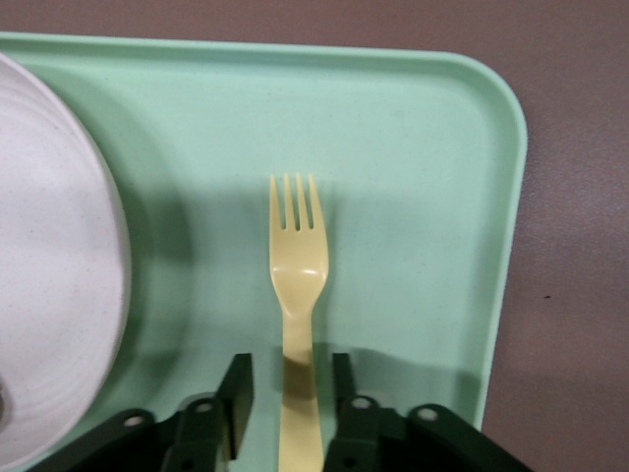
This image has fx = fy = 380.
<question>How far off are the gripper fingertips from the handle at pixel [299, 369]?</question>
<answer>Close to 1.9 centimeters.</answer>
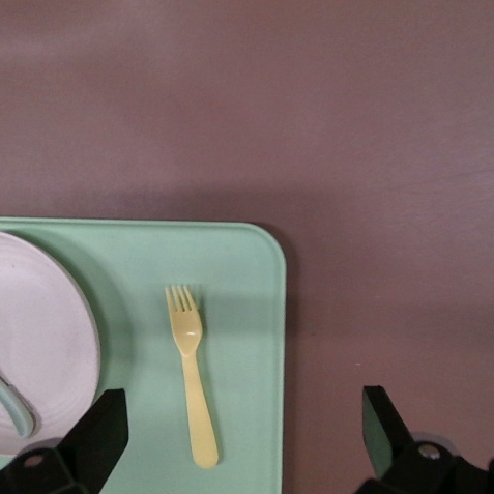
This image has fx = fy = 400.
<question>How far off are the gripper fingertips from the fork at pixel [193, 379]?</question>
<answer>Close to 17.5 centimeters.</answer>
